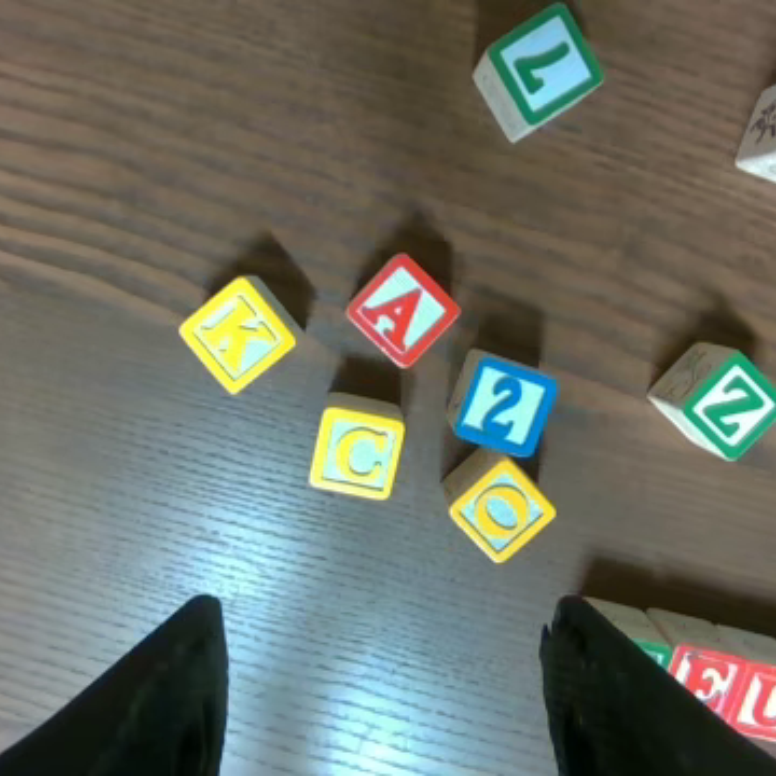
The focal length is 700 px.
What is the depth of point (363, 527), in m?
0.29
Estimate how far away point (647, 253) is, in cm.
27.0
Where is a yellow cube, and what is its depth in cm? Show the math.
Pixel: (238, 330)
Endpoints: (204, 362), (277, 302)
Span in pixels = √((277 - 204)² + (362 - 302)²) = 94 px
Physical span ≈ 3.3 cm
Depth = focal length × physical span / span in pixels = 700 × 3.3 / 94 = 24.6 cm
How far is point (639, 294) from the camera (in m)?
0.27
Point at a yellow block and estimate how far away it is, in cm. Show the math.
Pixel: (358, 449)
Endpoints: (318, 439), (399, 455)
Span in pixels = √((399 - 318)² + (455 - 439)²) = 83 px
Physical span ≈ 2.9 cm
Depth = focal length × physical span / span in pixels = 700 × 2.9 / 83 = 24.5 cm
